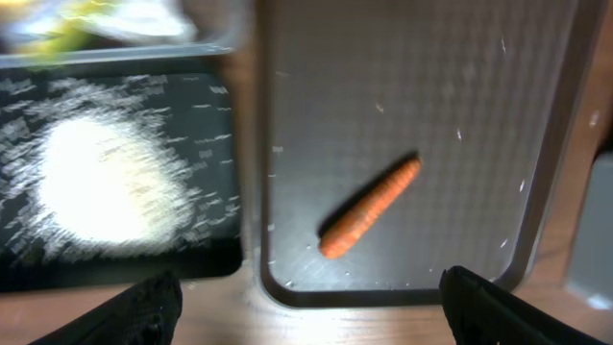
The spot at (x=71, y=329) — depth?
A: 63 millimeters B: 108 millimeters C: 21 millimeters D: 36 millimeters
A
The spot at (x=251, y=307) — depth?
A: 802 millimeters B: 522 millimeters C: 221 millimeters D: 340 millimeters
D
The spot at (x=437, y=280) — depth?
A: 349 millimeters B: 162 millimeters
A
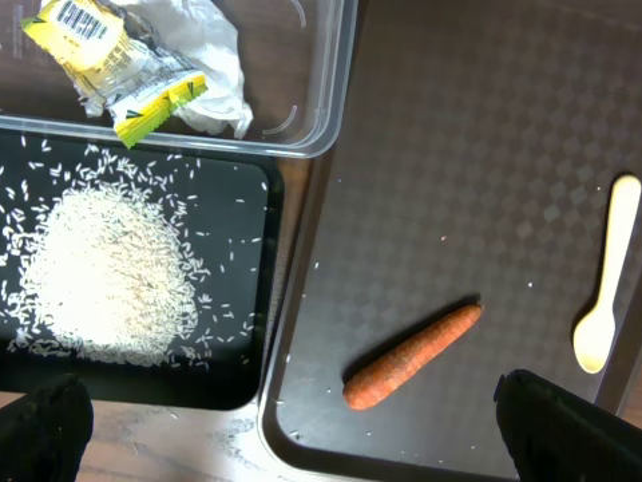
The spot at (x=240, y=236) — depth?
A: 604 millimeters B: 98 millimeters C: 329 millimeters D: 179 millimeters
C
The spot at (x=442, y=22) — depth?
A: 535 millimeters B: 322 millimeters
B
The spot at (x=3, y=170) — depth?
A: 297 millimeters B: 110 millimeters C: 180 millimeters D: 67 millimeters
A
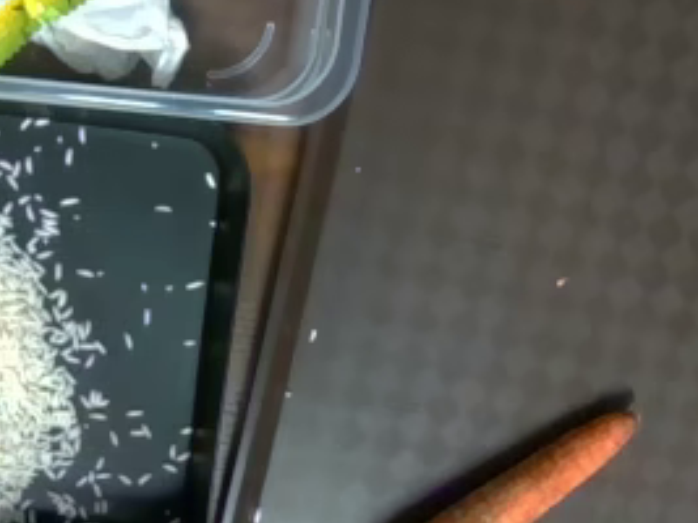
The spot at (x=589, y=132) — depth?
A: 1221 millimeters B: 184 millimeters C: 649 millimeters D: 345 millimeters
D
The spot at (x=479, y=113) — depth?
A: 168 millimeters B: 676 millimeters C: 337 millimeters D: 84 millimeters
C
The spot at (x=69, y=414) — depth?
A: 328 millimeters B: 717 millimeters C: 485 millimeters D: 1061 millimeters
A
